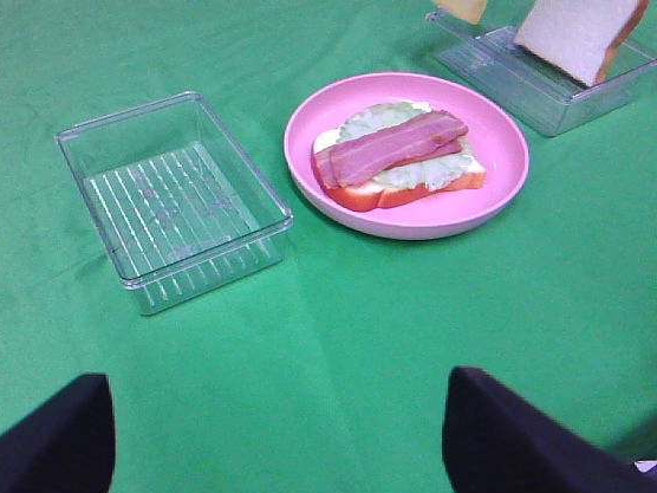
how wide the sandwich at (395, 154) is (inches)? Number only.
5.5
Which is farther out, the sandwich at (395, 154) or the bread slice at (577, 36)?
bread slice
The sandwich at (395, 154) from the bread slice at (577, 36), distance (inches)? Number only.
10.6
